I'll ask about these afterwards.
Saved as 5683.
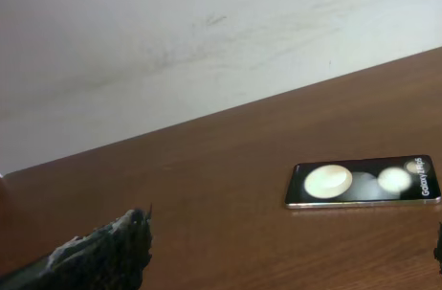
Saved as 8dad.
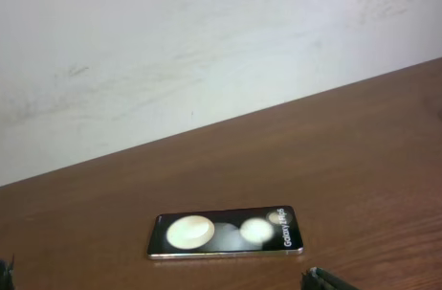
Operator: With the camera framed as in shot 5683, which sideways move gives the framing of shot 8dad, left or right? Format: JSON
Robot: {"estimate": "right"}
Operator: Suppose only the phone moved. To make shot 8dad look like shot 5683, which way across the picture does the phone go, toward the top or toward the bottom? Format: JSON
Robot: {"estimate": "toward the top"}
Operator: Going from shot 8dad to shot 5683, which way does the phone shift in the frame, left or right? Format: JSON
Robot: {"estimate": "right"}
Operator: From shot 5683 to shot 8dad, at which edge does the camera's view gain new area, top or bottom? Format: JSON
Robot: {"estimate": "top"}
